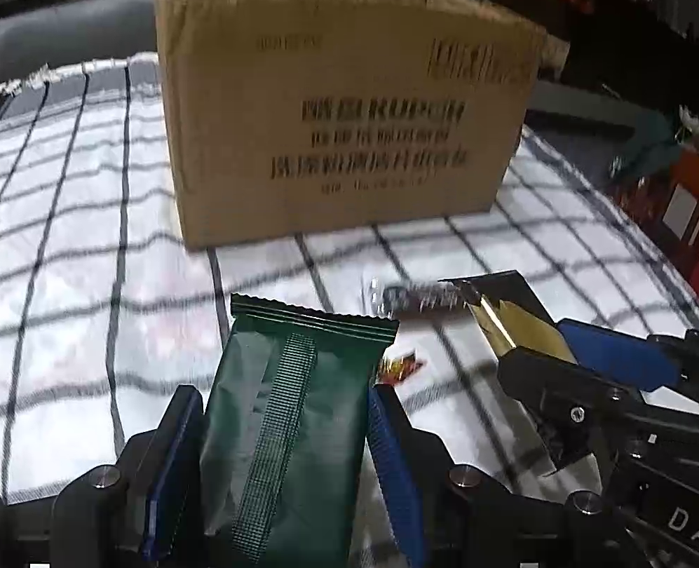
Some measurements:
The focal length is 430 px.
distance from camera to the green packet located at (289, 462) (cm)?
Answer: 10.5 centimetres
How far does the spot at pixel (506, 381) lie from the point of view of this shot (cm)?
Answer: 14.4 centimetres
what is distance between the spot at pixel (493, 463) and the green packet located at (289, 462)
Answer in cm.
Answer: 12.1 centimetres
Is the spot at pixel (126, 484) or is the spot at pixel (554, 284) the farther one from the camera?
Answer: the spot at pixel (554, 284)
